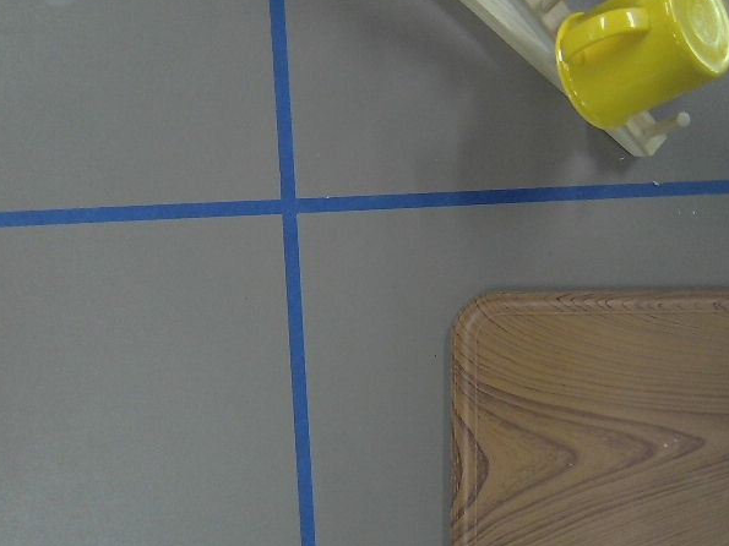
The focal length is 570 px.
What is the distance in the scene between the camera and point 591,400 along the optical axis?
15.68 inches

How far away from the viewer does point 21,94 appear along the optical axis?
371 mm

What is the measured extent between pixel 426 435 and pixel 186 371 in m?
0.174

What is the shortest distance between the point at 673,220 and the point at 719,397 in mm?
131

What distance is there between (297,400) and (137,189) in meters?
0.180

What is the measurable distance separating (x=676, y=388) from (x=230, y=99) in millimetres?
370

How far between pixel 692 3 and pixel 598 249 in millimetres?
168

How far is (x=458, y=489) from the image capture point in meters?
0.395

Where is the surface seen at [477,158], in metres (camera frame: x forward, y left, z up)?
(0.400, -0.079, 0.080)

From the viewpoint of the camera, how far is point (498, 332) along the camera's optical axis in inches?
15.39

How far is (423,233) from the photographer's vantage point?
1.308 ft

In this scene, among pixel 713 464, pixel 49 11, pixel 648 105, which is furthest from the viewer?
pixel 713 464

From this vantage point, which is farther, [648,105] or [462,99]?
[462,99]

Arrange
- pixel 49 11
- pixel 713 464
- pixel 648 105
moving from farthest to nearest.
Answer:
pixel 713 464, pixel 49 11, pixel 648 105

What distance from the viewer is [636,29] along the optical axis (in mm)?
297

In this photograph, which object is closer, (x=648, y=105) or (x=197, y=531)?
(x=648, y=105)

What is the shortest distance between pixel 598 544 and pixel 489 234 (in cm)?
23.3

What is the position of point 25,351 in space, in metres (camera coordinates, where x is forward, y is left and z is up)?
(0.377, 0.227, -0.053)

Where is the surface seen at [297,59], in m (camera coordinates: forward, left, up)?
(0.386, 0.046, 0.145)

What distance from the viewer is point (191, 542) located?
0.392 m

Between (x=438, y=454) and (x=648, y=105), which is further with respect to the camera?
(x=438, y=454)

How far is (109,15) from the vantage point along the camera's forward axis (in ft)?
1.228

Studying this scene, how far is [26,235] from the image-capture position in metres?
0.375
